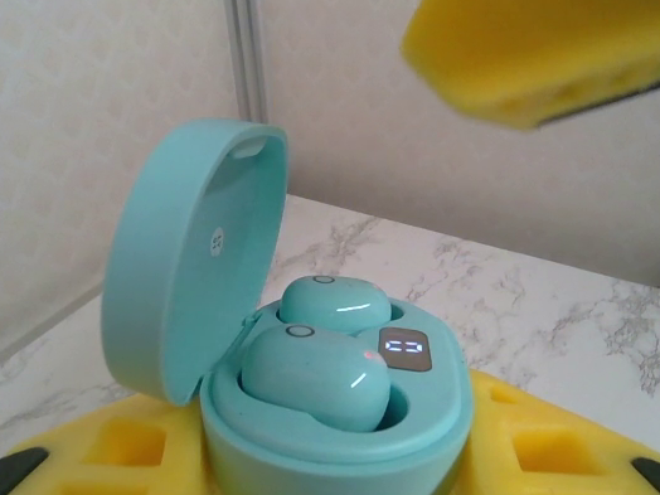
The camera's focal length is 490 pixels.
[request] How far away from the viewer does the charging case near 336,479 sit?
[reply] 54 mm
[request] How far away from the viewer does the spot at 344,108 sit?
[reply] 758 mm
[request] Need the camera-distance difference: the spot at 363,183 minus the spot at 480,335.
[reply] 274 mm
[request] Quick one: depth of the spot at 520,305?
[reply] 572 mm
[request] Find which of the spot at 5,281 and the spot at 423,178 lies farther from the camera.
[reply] The spot at 423,178
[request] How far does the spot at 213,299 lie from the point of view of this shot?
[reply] 81 mm
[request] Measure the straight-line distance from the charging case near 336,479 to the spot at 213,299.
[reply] 38 mm
